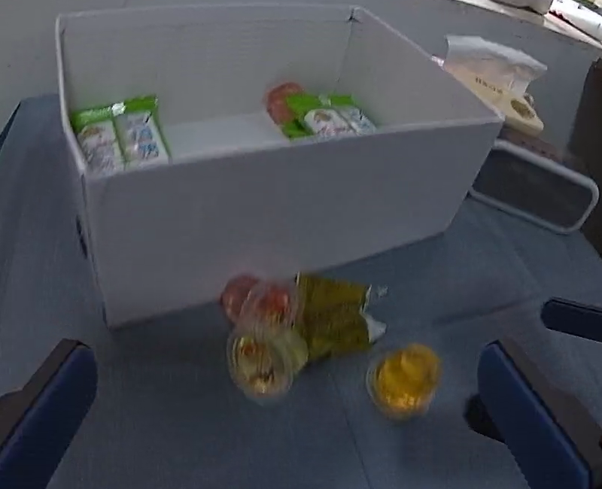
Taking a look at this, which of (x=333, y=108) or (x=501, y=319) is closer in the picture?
(x=501, y=319)

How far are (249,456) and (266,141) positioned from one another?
0.925 ft

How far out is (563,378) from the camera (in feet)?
1.00

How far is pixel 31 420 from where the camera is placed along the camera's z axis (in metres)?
0.07

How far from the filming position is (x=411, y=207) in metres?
0.33

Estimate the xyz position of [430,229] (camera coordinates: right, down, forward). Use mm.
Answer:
(107, -12, 374)

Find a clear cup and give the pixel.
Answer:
(266, 362)

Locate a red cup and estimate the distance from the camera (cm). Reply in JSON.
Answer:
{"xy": [280, 104], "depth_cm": 43.7}

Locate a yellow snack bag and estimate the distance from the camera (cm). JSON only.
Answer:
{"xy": [338, 313], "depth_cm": 27.1}

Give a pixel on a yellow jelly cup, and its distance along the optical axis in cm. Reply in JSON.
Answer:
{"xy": [403, 377], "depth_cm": 26.3}

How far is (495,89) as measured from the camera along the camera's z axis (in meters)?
0.44

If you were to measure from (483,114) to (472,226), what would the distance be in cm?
12.1

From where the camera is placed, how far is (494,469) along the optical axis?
0.813 ft

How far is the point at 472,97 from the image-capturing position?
1.069ft

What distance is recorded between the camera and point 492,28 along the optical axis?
572 mm

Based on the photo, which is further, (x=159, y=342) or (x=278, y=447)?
(x=159, y=342)

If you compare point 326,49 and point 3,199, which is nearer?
point 3,199

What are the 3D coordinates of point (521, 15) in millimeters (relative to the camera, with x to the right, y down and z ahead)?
(344, -345, 590)

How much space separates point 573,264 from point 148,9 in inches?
17.72

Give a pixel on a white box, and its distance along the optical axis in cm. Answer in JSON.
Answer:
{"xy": [270, 208], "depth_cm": 25.2}

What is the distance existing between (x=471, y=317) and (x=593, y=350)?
0.12 metres

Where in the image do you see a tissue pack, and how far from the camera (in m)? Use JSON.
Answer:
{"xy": [496, 80], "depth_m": 0.433}

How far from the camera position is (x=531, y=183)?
406 millimetres
